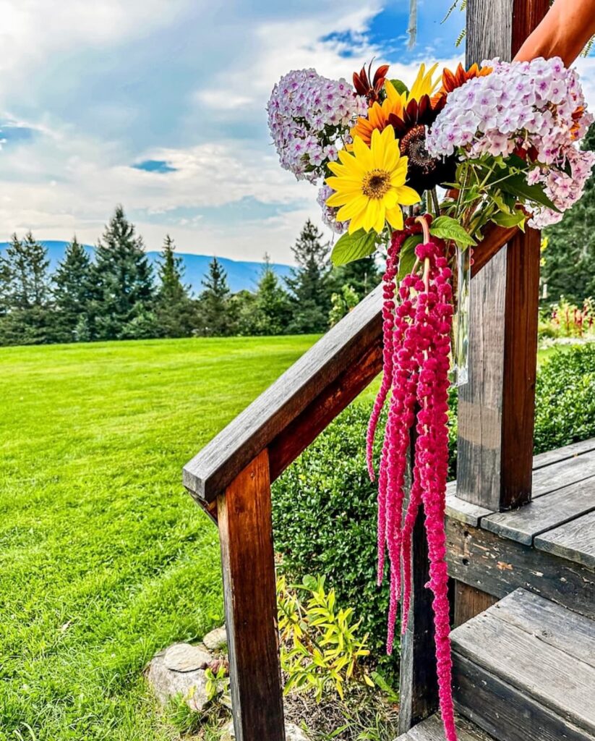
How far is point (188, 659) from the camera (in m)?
1.641
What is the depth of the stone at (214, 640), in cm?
173.5
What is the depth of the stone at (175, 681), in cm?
153.1
